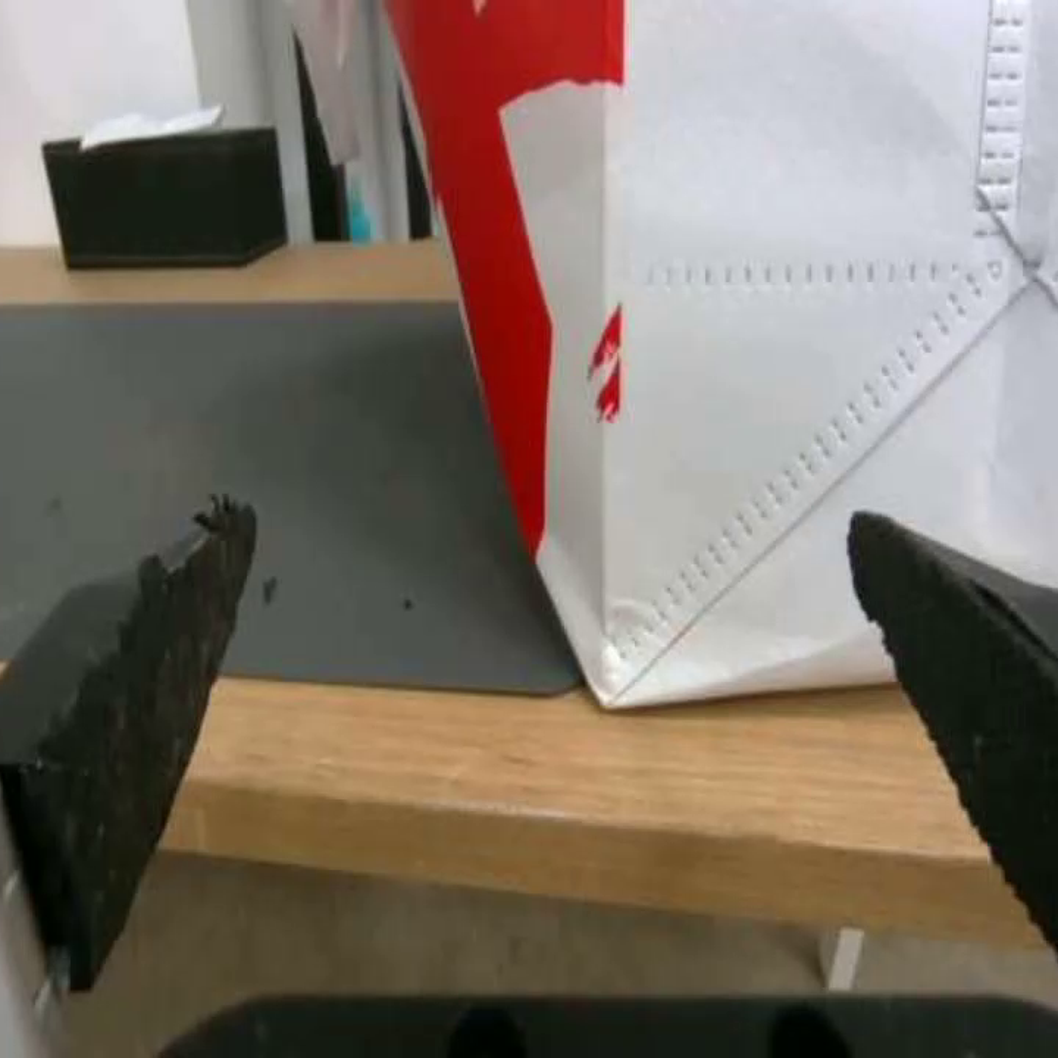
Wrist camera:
Guess how far the black tissue box seen at (x=178, y=200) is from the lens. Report lengths in inches.
Answer: Close to 27.9 in.
Give me the longest visible dimension of the black tissue box seen at (x=178, y=200). Report lengths in inches.
Answer: Approximately 8.9 in.
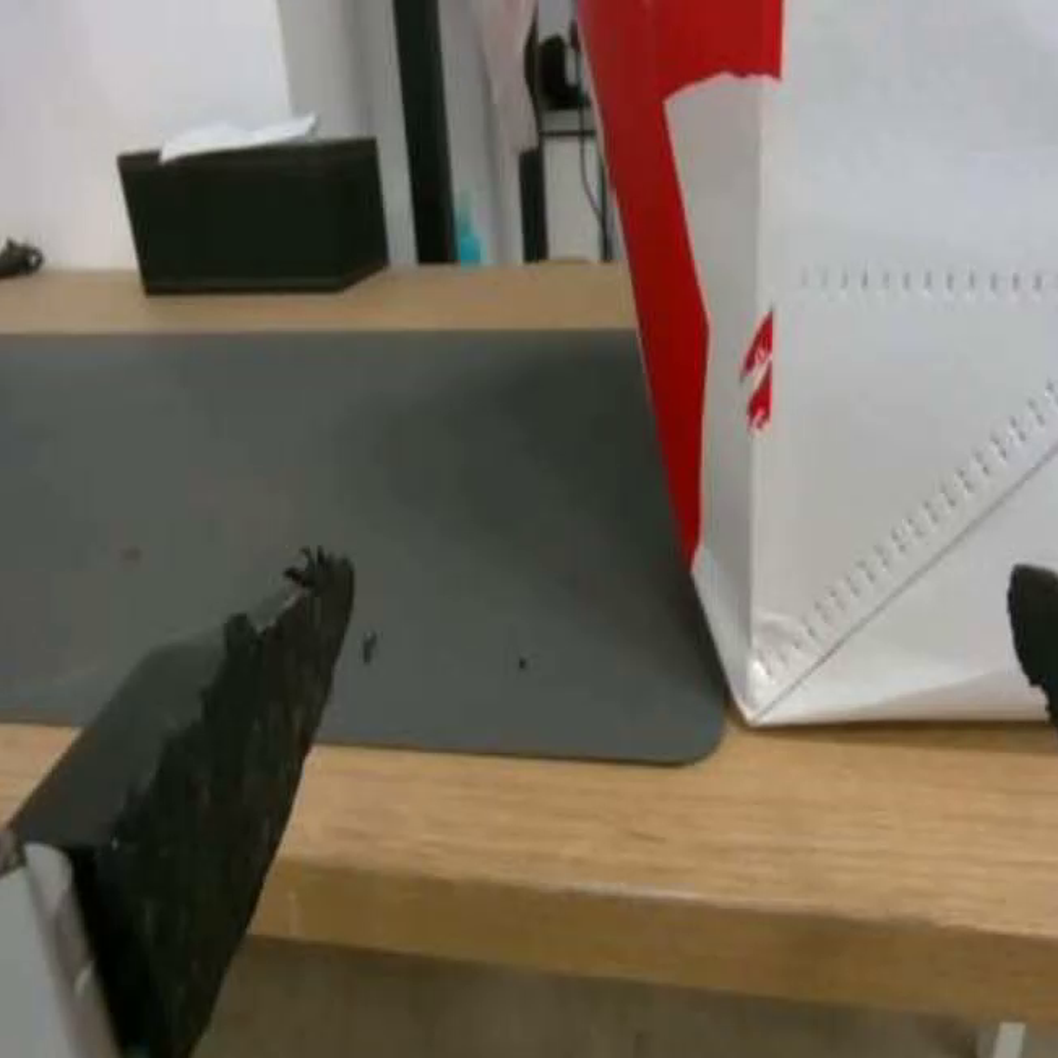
Guess how far the black tissue box seen at (x=284, y=216) is from the lens. Report lengths in inches.
Answer: Close to 27.9 in.
